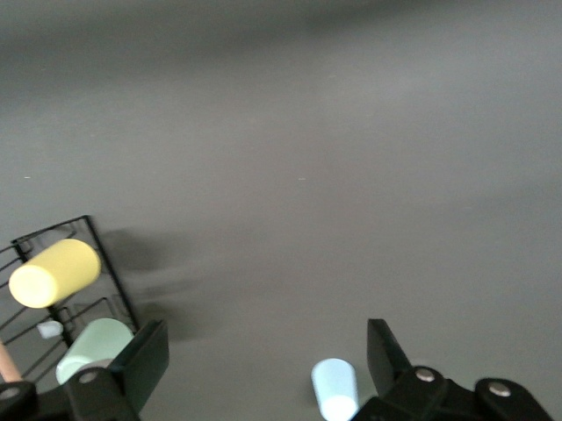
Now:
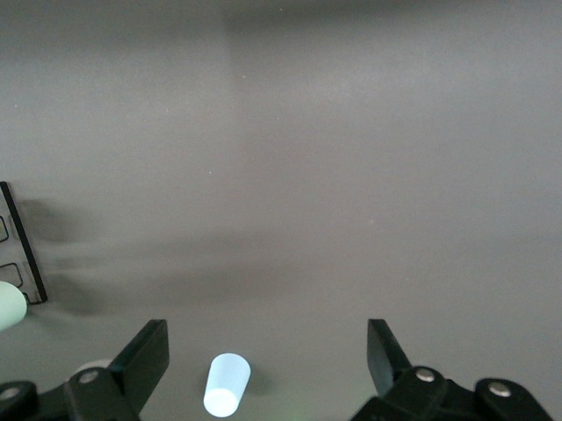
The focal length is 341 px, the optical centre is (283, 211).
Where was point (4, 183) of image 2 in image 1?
[86, 217]
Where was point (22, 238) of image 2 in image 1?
[110, 270]
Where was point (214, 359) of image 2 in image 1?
[316, 366]
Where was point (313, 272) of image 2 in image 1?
[411, 266]
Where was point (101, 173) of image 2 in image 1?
[187, 193]
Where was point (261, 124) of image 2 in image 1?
[350, 123]
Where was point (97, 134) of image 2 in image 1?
[179, 154]
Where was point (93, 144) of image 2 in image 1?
[176, 164]
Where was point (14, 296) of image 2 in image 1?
[121, 331]
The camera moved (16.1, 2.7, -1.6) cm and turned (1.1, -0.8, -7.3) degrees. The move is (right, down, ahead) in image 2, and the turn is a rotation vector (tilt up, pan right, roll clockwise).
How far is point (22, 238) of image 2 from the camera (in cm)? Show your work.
In image 1: (110, 270)
Lens distortion: small
With the camera's turn undone = (110, 270) rotated by (-1.1, 0.8, 7.3) degrees = (109, 254)
Shift in x = 109 - 22 = 87 px
Pixels from centre = 109 - 283 = -174 px
Depth = (focal length * move right - pixels from centre * move ahead) / shift = (341 * 16.1 - (-174) * (-1.6)) / 87 = (5490.1 - 278.4) / 87 = 5211.7 / 87 = 59.9 cm
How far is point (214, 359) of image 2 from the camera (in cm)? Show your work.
In image 1: (316, 366)
Lens distortion: small
With the camera's turn undone = (316, 366) rotated by (-1.1, 0.8, 7.3) degrees = (301, 377)
Shift in x = 301 - 214 = 87 px
Pixels from centre = 301 - 283 = 18 px
Depth = (focal length * move right - pixels from centre * move ahead) / shift = (341 * 16.1 - 18 * (-1.6)) / 87 = (5490.1 - (-28.8)) / 87 = 5518.9 / 87 = 63.4 cm
